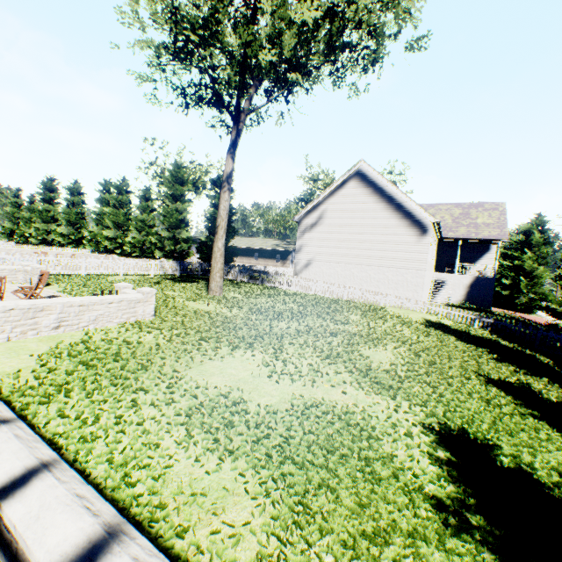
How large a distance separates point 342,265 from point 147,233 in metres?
28.8

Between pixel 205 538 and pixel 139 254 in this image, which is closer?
pixel 205 538

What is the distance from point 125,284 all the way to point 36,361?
4.76 metres

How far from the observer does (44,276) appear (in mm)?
10633

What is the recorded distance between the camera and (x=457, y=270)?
28922 millimetres

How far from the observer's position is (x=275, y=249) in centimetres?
5259

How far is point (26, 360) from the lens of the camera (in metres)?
5.48

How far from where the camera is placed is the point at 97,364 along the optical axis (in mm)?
5566

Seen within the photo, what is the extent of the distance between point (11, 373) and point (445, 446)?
7675 millimetres

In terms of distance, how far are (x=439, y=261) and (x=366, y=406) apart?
28719mm

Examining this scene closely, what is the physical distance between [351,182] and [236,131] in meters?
10.1

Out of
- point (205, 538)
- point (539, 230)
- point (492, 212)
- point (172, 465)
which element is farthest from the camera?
point (539, 230)

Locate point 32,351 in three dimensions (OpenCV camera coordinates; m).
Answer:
(-5.25, 1.49, 5.93)

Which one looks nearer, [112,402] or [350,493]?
[350,493]

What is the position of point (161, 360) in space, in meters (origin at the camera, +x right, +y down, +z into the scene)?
(-2.65, 1.76, 6.22)

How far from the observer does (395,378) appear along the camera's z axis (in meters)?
7.21

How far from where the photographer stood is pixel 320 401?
216 inches

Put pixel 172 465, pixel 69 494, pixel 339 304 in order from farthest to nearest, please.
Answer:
pixel 339 304 → pixel 172 465 → pixel 69 494

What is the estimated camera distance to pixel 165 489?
3.09 meters

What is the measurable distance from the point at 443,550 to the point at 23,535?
3.79m

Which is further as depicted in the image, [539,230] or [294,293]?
[539,230]

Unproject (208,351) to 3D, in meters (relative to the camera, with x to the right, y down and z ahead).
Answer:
(-1.83, 1.79, 7.11)

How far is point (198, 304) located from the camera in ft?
42.9
